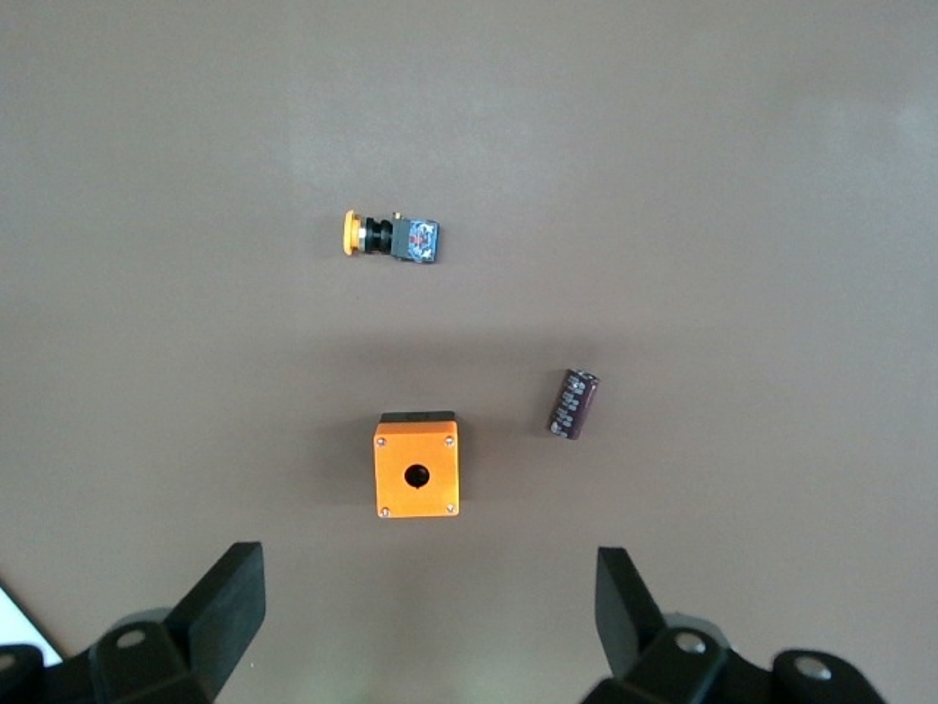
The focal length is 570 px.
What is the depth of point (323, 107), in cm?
48.4
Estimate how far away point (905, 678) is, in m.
0.641
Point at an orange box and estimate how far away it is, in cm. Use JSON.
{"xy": [415, 443], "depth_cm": 48.8}
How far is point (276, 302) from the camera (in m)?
0.517
